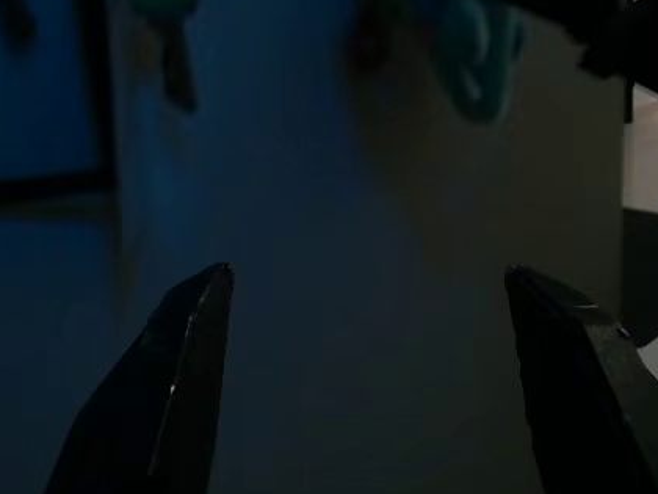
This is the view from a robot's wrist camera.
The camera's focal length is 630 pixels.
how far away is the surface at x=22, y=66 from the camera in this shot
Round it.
About 21 centimetres

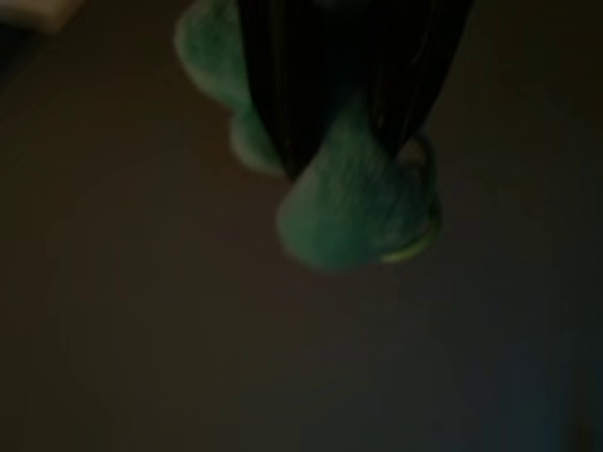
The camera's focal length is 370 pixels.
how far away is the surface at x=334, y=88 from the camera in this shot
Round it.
About 8 centimetres

